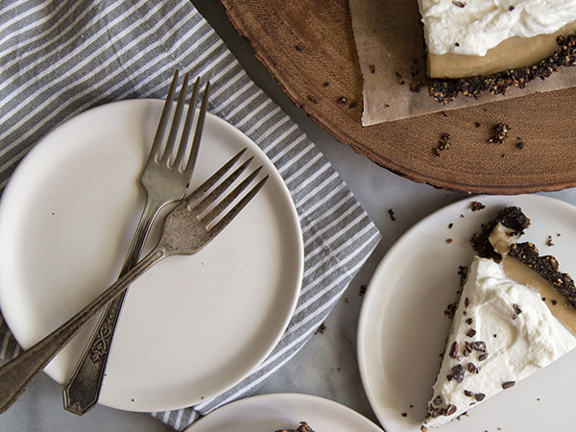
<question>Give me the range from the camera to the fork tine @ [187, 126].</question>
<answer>14.4 in</answer>
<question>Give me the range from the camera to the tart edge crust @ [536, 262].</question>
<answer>16.0 in</answer>
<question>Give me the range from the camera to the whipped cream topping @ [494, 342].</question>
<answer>15.7 in</answer>
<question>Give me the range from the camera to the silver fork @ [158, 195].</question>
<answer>14.6 in</answer>
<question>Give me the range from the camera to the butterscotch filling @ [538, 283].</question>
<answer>16.0 in</answer>
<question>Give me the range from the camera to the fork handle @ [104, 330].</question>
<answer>14.7 in</answer>
